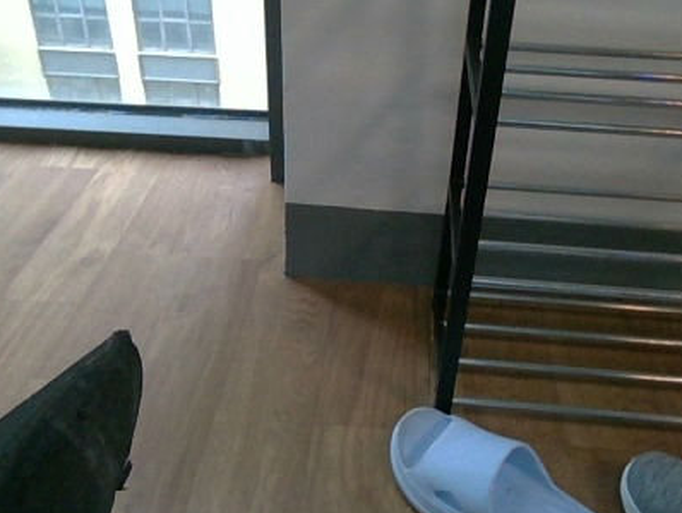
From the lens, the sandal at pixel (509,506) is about 24 in away.
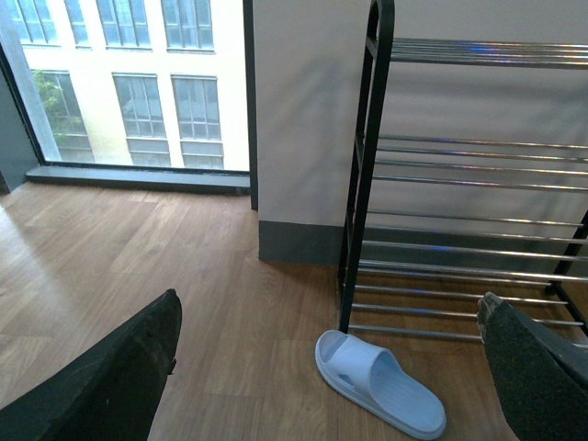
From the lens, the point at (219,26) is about 44 in away.
